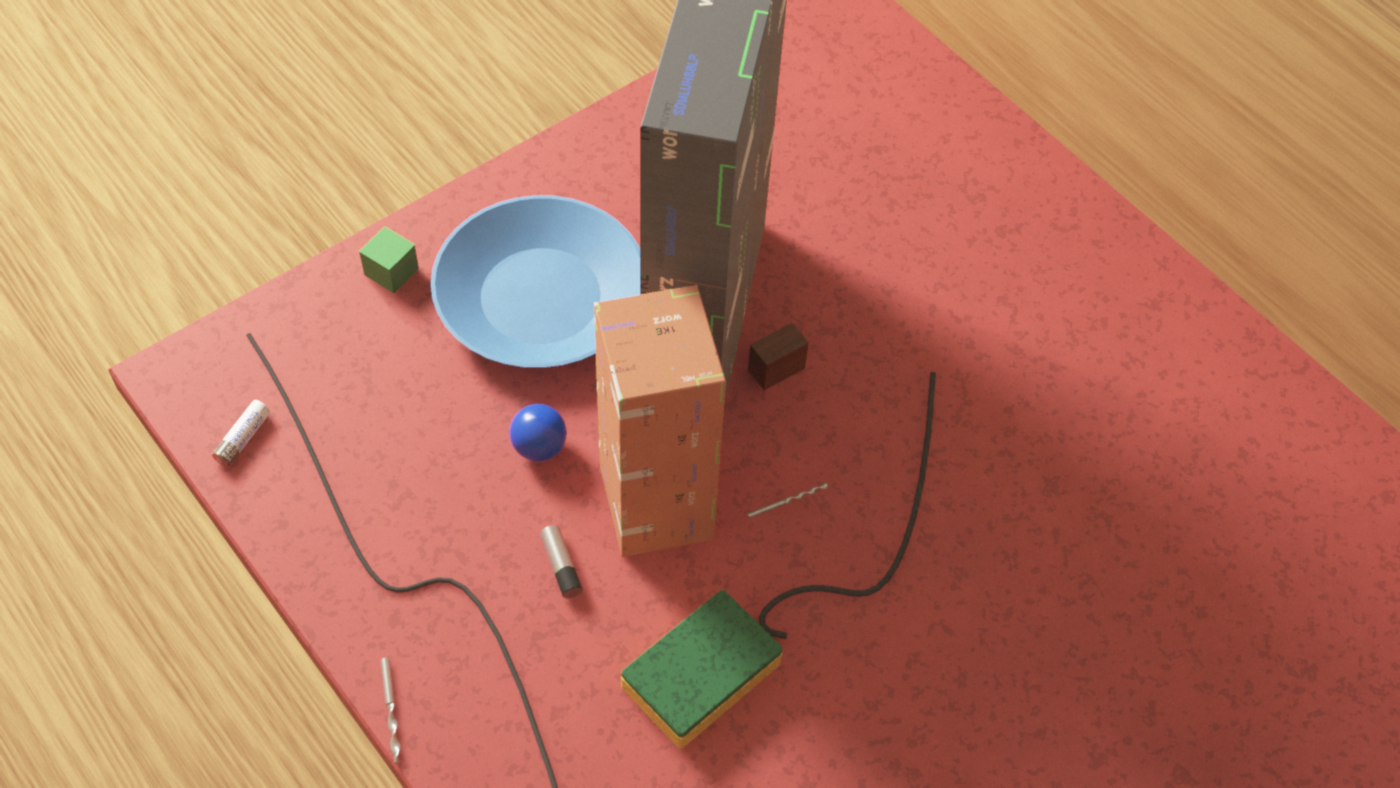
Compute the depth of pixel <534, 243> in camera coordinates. Pixel <534, 243> is at a depth of 129.7 cm.
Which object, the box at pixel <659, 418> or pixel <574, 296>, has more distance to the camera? Ranking the box at pixel <659, 418> and pixel <574, 296> by depth, the farther comes out as pixel <574, 296>.
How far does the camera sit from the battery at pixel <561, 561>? Along the camera's viewing axis, the battery at pixel <561, 561> is 113.9 cm out.
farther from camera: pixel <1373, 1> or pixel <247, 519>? Of pixel <1373, 1> and pixel <247, 519>, the more remote from the camera is pixel <1373, 1>.
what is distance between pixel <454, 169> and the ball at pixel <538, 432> The vector from pixel <454, 169> to the ball at pixel <538, 432> has a length of 113.5 cm.
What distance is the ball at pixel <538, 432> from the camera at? The z-distance from the camera to the ball at pixel <538, 432> is 116.7 cm.
